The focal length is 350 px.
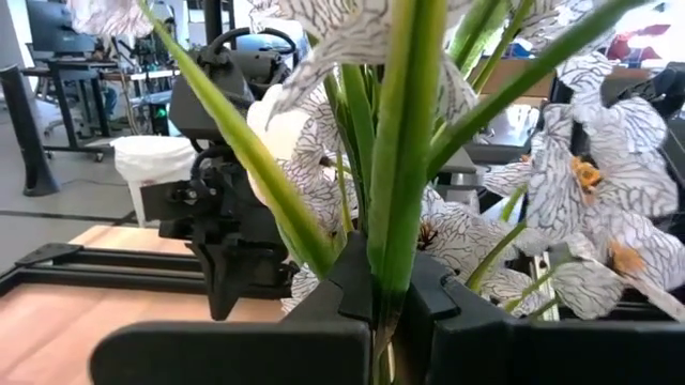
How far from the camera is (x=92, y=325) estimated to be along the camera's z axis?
43.2cm

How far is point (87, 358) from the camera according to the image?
38.7 centimetres

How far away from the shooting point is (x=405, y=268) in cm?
7.6

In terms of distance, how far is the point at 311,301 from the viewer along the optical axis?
0.215 feet

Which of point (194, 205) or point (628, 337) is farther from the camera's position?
point (194, 205)

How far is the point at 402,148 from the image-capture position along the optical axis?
70mm

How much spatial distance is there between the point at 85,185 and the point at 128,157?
128.6cm

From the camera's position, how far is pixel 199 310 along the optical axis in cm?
46.3

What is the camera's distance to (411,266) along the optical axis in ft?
0.253

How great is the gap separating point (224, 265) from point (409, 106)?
0.293m

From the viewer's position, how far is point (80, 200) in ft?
8.576

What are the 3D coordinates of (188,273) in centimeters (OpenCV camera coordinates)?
(-23.7, 11.7, 52.3)

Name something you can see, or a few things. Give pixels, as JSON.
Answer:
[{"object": "blossoms", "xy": [599, 183]}]

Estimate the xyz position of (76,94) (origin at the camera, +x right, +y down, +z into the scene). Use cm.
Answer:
(-271.1, -102.4, 345.8)

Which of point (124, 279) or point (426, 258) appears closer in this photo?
point (426, 258)

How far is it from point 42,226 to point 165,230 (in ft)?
8.824

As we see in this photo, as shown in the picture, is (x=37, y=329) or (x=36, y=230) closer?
(x=37, y=329)

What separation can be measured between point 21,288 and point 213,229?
0.407 m
